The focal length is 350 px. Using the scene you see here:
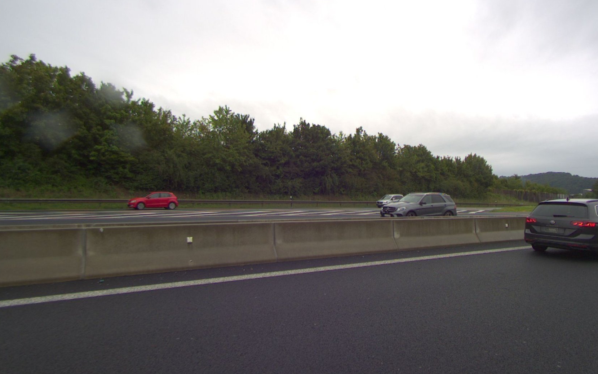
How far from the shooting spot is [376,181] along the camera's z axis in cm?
5791

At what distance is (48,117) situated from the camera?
32352 millimetres

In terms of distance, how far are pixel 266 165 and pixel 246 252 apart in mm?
37791

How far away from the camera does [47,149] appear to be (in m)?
34.4

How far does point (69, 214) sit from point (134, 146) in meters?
20.8

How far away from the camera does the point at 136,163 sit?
120 feet

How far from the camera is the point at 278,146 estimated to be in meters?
47.5

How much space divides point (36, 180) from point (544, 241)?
1454 inches

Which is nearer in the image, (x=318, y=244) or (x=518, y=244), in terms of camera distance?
(x=318, y=244)

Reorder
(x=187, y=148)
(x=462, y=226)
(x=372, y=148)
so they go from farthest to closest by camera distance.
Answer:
1. (x=372, y=148)
2. (x=187, y=148)
3. (x=462, y=226)

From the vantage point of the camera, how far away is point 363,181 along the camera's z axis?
56.6 metres

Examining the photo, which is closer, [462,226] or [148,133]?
[462,226]

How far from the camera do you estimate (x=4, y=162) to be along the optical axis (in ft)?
99.3

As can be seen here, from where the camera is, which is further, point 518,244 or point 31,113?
point 31,113

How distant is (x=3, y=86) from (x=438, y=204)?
38.1m

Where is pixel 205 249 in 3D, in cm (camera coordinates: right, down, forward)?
(-182, 117, 693)

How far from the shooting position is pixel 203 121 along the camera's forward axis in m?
45.7

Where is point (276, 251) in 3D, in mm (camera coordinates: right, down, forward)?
(-478, 1339, 7616)

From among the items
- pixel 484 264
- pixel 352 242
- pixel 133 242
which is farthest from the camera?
pixel 352 242

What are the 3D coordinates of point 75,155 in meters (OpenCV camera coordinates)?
(-20.86, -2.82, 33.55)

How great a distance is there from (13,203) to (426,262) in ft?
102

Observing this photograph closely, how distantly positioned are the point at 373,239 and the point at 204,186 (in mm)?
33620

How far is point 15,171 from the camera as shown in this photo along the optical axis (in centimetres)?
3048
